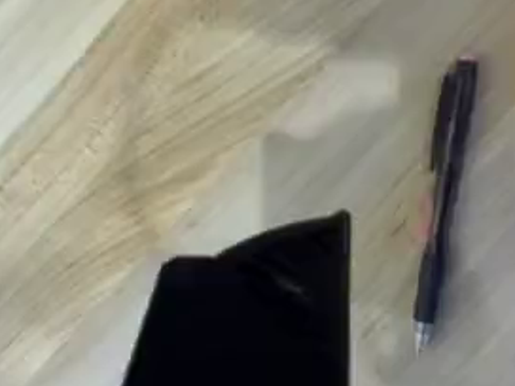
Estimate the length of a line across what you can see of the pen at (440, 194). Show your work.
Actual size ~ 13.8 cm
Opposite edges: (416, 341), (463, 59)
Size in pixels = sqrt((463 - 416)**2 + (341 - 59)**2) = 286 px
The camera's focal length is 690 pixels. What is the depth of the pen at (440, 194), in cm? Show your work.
Depth = focal length * actual size / size in pixels = 690 * 13.8 / 286 = 33.3 cm
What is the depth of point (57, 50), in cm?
34.1
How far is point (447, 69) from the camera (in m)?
0.331
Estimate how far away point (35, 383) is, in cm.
35.6
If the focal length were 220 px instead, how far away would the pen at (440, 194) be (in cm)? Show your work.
Depth = focal length * actual size / size in pixels = 220 * 13.8 / 286 = 10.6 cm
